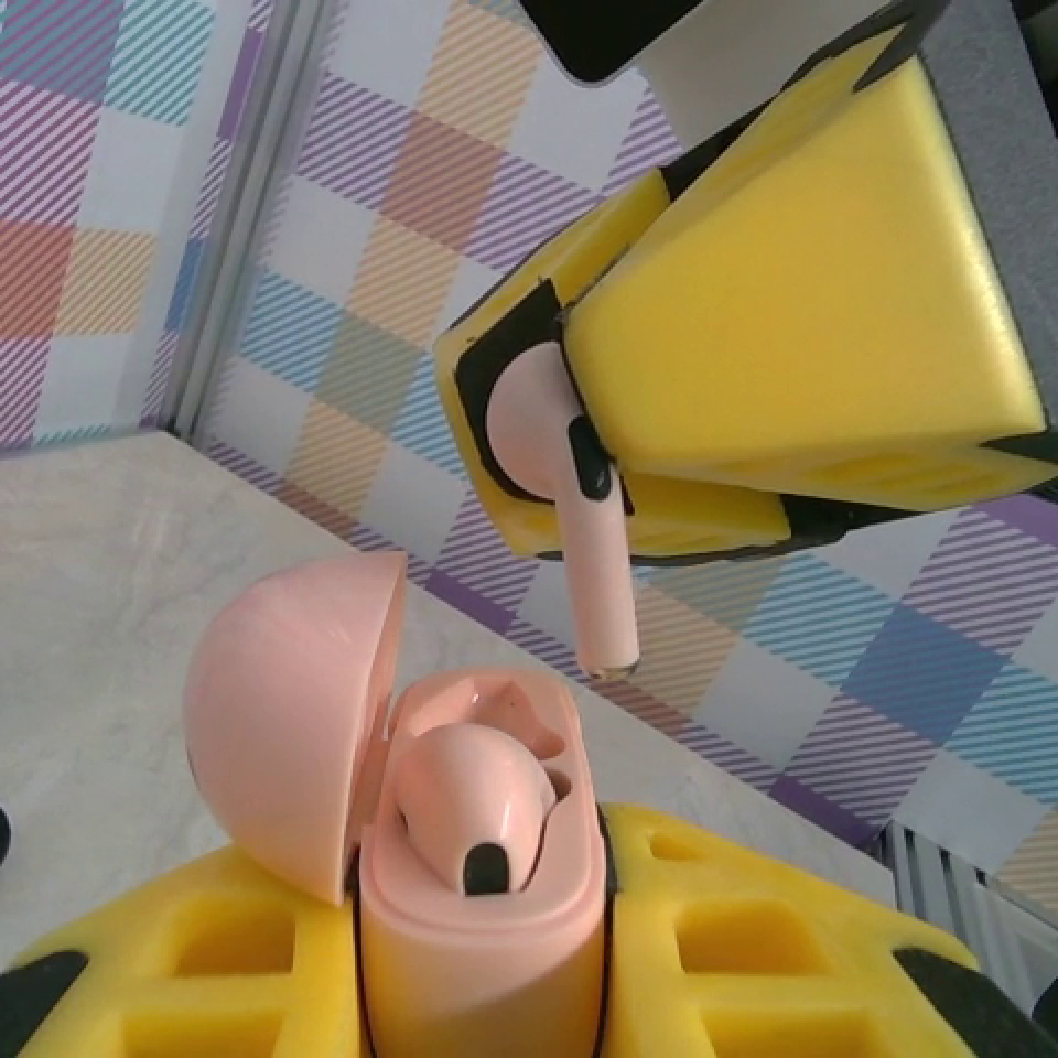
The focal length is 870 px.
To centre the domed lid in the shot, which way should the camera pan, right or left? Left.
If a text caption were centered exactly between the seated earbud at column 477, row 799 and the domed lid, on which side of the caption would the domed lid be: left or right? Left.
